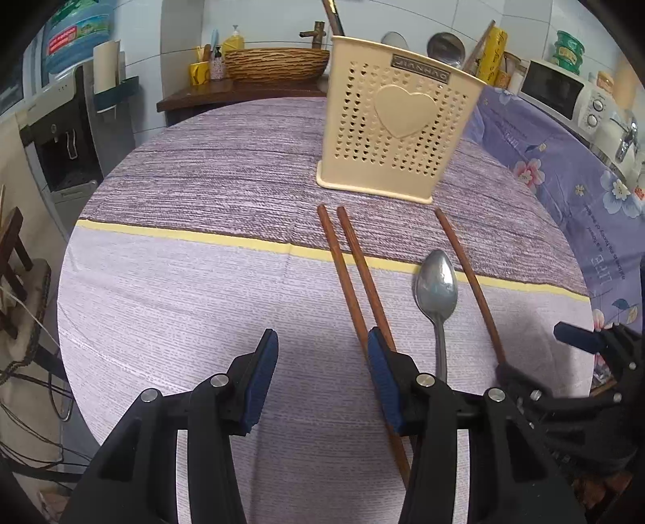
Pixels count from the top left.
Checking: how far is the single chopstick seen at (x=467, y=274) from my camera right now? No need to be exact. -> Around 195 mm.
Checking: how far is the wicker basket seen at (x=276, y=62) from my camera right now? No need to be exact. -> Around 549 mm.
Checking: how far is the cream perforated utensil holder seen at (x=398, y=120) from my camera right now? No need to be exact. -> Around 182 mm.
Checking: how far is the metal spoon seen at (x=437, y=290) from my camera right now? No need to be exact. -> Around 163 mm.
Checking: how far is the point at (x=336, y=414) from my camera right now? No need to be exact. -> Around 118 mm.
